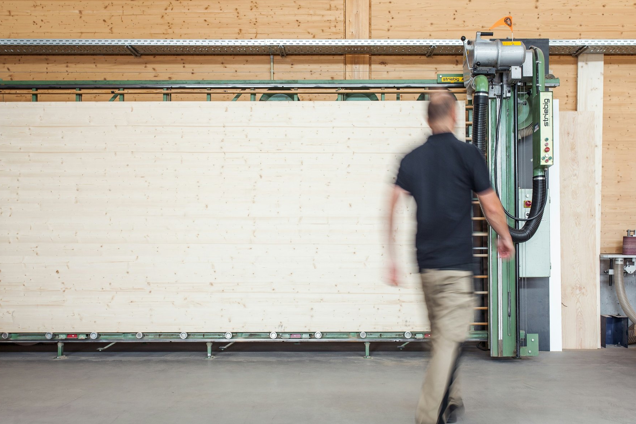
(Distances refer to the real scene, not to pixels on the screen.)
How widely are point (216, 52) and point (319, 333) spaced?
4.00 m

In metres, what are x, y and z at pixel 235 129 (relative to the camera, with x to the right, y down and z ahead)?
(-0.91, -0.91, 5.17)

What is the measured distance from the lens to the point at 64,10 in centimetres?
654

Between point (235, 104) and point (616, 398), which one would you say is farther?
point (235, 104)

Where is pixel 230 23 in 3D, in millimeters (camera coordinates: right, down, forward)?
(-1223, -2619, 6513)

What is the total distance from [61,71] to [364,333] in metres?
5.45

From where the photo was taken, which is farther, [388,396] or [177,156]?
[177,156]

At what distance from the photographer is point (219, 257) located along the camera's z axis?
5137mm

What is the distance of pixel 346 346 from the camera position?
5.68 metres

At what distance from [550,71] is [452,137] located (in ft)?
15.1

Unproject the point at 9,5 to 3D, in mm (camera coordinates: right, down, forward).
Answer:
(-4325, -2890, 6557)

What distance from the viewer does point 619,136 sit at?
6352 mm

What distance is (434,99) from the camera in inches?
108

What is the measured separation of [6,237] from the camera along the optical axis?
515cm

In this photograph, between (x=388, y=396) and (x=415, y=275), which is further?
(x=415, y=275)

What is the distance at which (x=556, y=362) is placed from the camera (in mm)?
4925

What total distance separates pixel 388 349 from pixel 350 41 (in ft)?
12.7

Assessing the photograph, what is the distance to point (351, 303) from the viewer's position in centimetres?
510

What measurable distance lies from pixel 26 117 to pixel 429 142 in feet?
15.2

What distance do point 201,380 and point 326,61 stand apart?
4.39 m

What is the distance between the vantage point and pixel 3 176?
5172 mm
